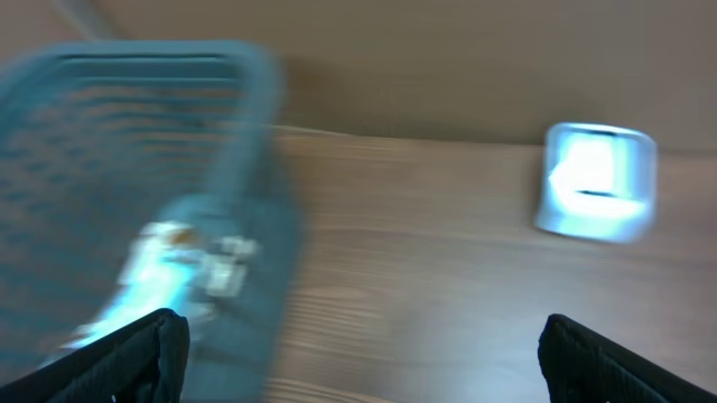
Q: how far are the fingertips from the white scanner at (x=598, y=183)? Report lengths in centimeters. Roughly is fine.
~45 cm
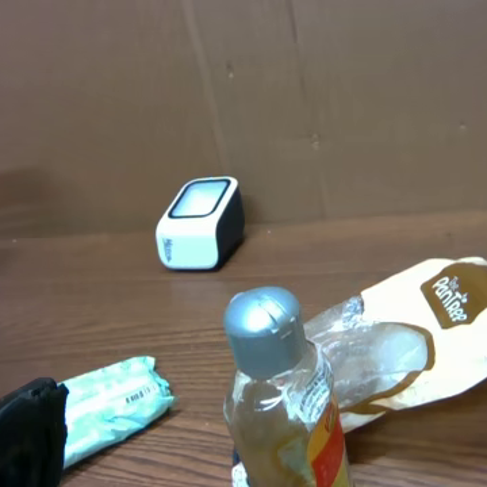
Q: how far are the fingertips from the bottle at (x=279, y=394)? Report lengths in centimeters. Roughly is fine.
~9 cm
